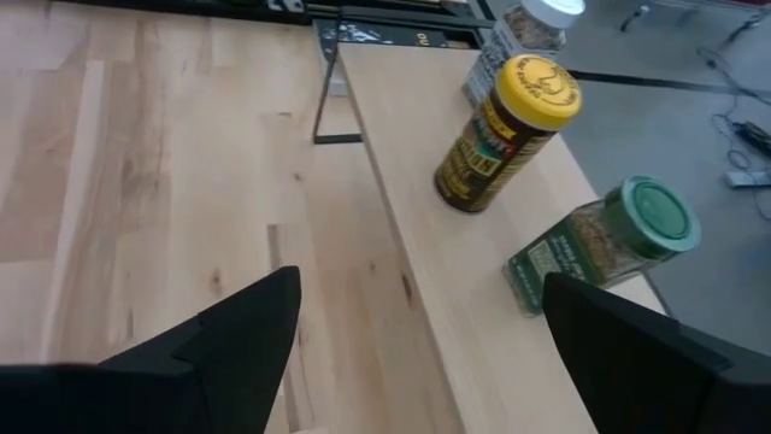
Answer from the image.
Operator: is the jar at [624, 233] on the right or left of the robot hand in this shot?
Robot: right
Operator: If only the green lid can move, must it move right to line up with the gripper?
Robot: nope
